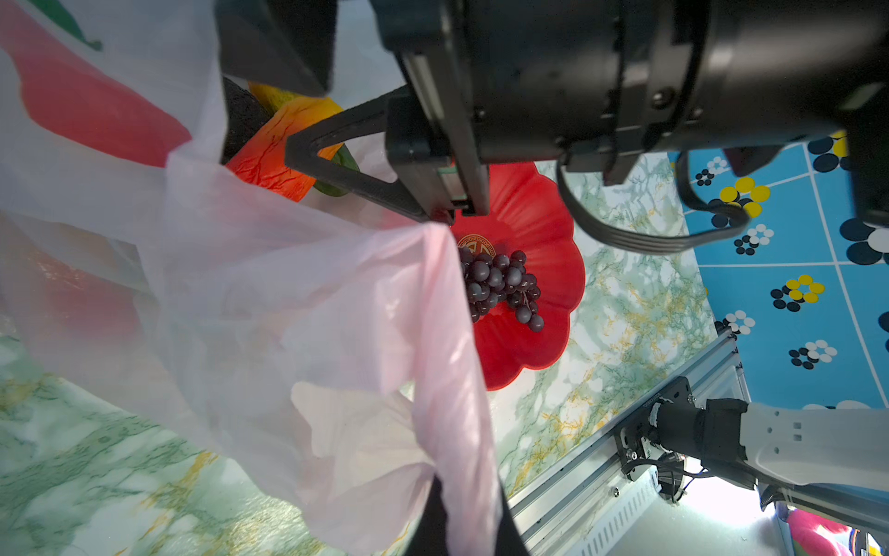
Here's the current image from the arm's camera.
I need the approach-axis distance from the fingertips to the red flower-shaped dish at (529, 223).
Looks like 0.318 metres.

How far must I translate sideways so my jaws align with the red flower-shaped dish at (529, 223)?
From here, 0.091 metres to the right.

